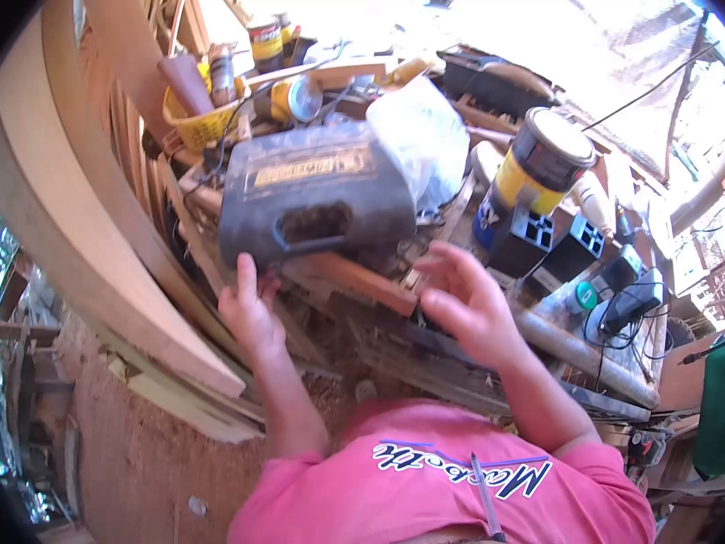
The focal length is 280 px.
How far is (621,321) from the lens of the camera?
0.353 metres

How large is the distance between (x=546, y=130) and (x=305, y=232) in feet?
1.138

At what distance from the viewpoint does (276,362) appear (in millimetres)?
340

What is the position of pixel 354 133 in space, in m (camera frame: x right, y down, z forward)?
(-0.015, -0.225, 0.413)

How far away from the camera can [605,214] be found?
386 mm

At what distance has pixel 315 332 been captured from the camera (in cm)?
147.2

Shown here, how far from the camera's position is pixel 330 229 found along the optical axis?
401mm

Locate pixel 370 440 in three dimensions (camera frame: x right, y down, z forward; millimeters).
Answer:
(7, 191, 275)

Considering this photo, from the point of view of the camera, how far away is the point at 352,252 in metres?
0.398

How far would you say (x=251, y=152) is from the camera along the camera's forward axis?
1.305ft

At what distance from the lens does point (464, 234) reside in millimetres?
471

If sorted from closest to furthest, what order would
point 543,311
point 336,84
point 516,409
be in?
point 516,409
point 543,311
point 336,84

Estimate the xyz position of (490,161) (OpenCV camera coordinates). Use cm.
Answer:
(23.5, -20.5, 44.9)

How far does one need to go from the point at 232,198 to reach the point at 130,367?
544mm

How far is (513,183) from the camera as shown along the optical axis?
1.051 feet

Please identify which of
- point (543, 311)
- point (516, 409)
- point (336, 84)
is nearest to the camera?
point (516, 409)

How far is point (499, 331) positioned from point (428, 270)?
11.7 centimetres

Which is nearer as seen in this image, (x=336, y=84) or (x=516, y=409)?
(x=516, y=409)

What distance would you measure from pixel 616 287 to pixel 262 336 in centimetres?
58.3

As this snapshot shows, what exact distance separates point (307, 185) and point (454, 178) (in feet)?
0.757

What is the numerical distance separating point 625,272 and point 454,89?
600mm
